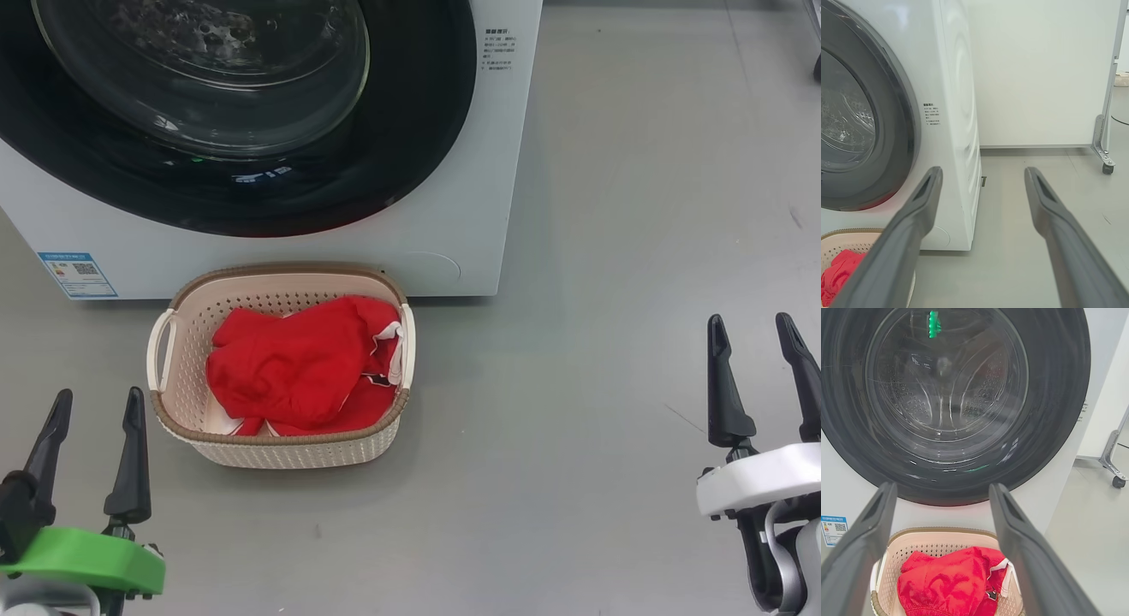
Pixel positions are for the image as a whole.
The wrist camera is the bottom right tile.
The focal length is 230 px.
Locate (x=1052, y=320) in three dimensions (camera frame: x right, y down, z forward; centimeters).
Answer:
(11.5, -20.9, 35.7)

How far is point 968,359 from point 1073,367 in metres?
0.174

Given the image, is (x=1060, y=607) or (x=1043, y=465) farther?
(x=1043, y=465)

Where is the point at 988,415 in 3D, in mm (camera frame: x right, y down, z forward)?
(28, -92, 475)

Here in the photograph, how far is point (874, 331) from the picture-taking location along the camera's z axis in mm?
373

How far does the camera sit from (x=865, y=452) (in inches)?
16.73

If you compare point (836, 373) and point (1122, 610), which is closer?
point (836, 373)

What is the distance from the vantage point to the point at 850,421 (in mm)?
404

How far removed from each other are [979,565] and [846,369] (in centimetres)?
47.3

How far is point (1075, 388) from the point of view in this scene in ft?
1.314

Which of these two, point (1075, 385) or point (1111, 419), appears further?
point (1111, 419)

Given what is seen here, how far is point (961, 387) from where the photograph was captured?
1.480 feet

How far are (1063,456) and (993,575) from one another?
303mm

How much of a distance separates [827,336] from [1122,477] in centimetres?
125.6

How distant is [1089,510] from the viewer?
0.969 meters

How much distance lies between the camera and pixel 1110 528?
0.885m

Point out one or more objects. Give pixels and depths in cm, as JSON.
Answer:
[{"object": "red clothes", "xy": [946, 588], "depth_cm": 46.4}, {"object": "cream basket", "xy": [890, 579], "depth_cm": 45.8}, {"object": "washing machine", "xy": [832, 493], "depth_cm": 48.6}]

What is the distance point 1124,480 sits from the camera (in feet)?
3.748
